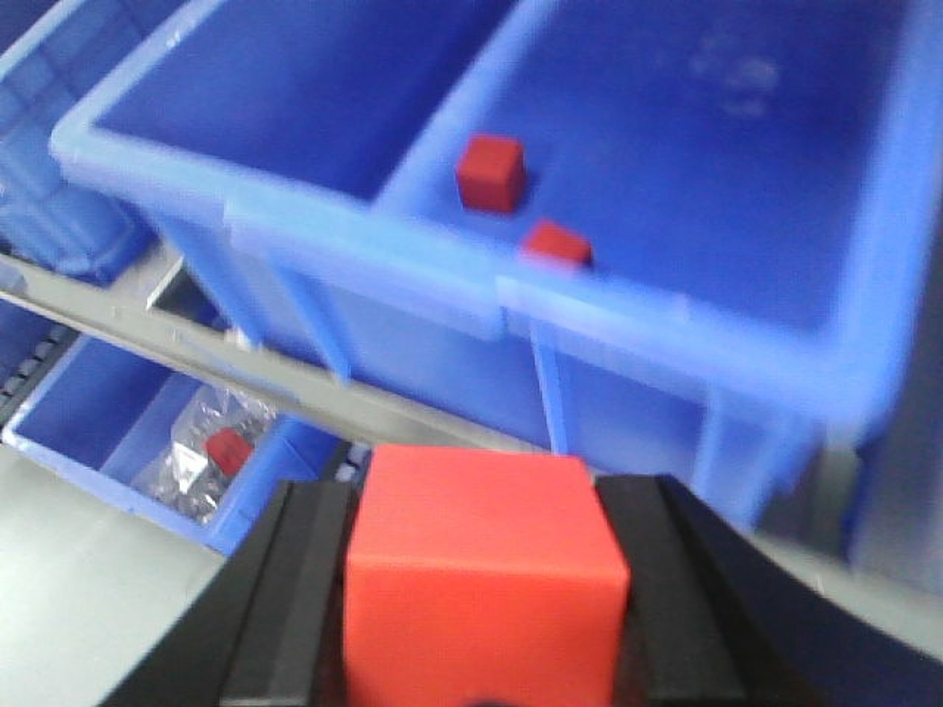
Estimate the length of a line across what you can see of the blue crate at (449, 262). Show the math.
True size ~ 32.0 cm
Endpoints: (187, 262), (924, 262)
Apparent size = 924 - 187 = 737 px
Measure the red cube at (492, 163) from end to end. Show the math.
True size ~ 4.8 cm
Endpoints: (488, 209), (495, 136)
Apparent size = sqrt((495 - 488)**2 + (209 - 136)**2) = 73 px
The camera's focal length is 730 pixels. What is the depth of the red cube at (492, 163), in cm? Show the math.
Distance = focal length * true size / apparent size = 730 * 4.8 / 73 = 48.0 cm
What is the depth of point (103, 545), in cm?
108.5
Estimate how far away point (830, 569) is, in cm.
33.1
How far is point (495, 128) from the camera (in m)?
0.541
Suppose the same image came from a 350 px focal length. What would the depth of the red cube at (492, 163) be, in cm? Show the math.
Distance = focal length * true size / apparent size = 350 * 4.8 / 73 = 23.0 cm
